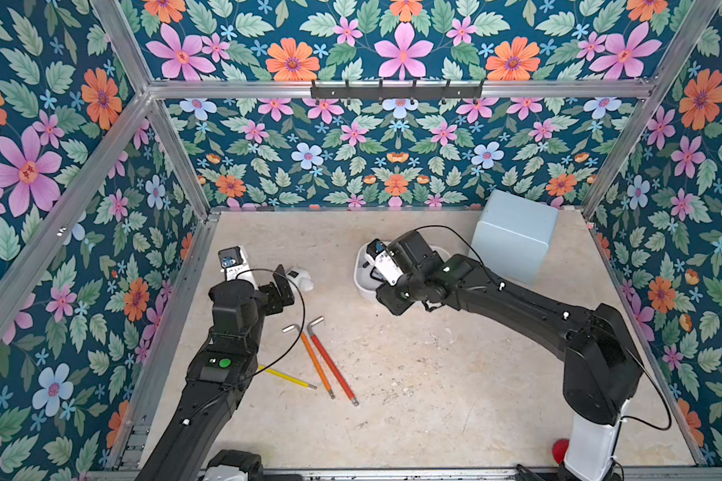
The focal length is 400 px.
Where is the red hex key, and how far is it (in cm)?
(310, 327), 97.7 cm
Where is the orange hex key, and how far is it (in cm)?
(315, 358), 92.7 cm
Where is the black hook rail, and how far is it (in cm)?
(348, 93), 94.0 cm
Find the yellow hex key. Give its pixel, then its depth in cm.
(288, 379), 89.8 cm
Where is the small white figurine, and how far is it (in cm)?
(303, 281), 101.8 cm
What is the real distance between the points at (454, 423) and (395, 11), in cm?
86.5
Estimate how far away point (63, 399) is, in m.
0.736
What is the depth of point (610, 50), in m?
0.898
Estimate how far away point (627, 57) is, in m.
0.909
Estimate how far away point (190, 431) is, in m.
0.486
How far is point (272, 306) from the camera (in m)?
0.724
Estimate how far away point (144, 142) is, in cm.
97.7
